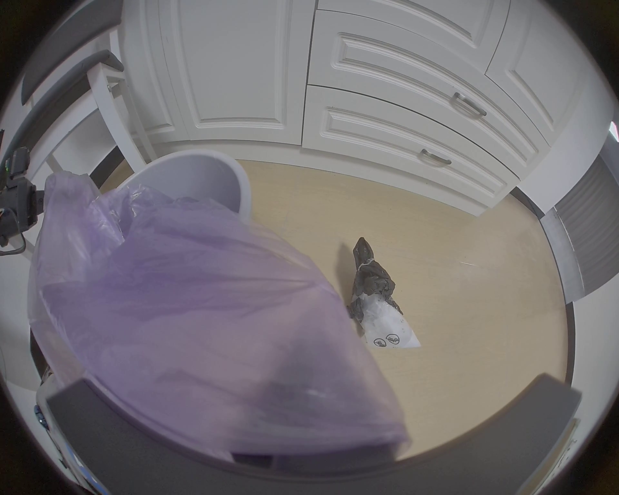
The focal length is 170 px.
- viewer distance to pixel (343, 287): 14.1 in.
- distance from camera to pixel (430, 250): 17.0 in.
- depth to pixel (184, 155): 6.8 in.
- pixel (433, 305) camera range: 14.0 in.
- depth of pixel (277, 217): 16.9 in.
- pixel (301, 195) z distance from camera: 18.7 in.
